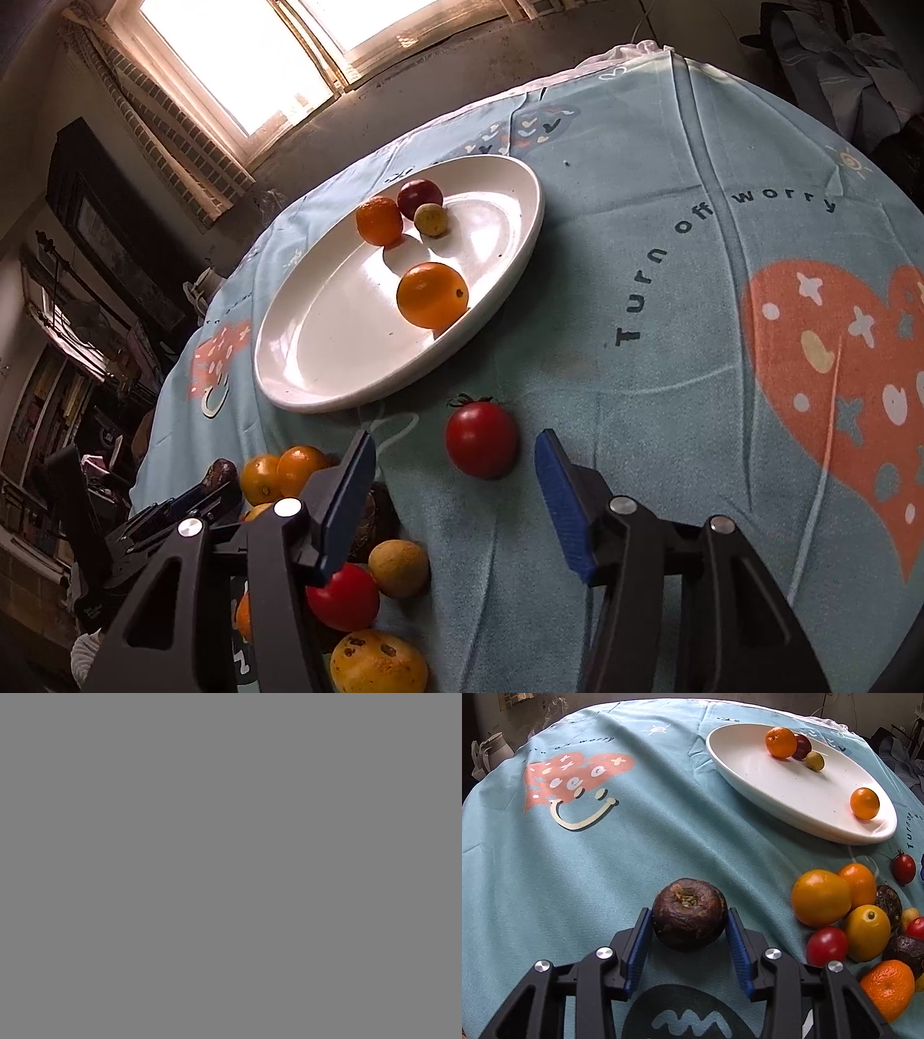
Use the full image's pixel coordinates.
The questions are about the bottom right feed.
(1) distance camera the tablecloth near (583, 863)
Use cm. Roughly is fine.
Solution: 15 cm
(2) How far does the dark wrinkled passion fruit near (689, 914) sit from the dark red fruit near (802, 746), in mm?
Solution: 290 mm
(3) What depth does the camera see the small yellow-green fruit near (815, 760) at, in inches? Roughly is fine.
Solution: 9 in
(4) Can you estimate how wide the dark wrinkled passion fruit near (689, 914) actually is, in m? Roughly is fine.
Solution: 0.04 m
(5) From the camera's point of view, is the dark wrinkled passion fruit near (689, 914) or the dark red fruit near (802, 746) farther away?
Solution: the dark red fruit
